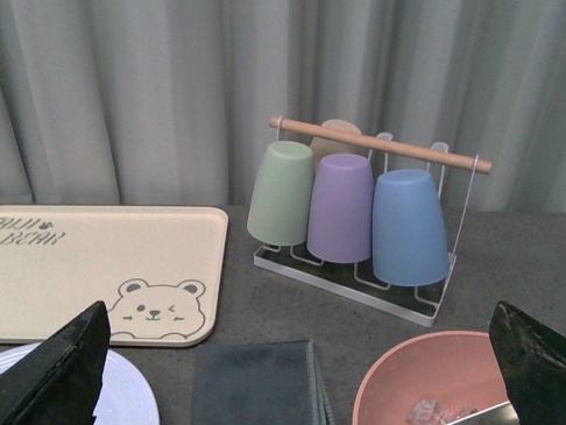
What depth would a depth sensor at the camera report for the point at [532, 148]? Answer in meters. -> 0.726 m.
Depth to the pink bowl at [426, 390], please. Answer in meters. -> 0.389 m.
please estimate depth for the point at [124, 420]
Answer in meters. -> 0.376 m.
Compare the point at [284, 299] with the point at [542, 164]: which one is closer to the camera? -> The point at [284, 299].
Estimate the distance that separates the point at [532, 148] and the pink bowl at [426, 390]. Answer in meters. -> 0.491 m.
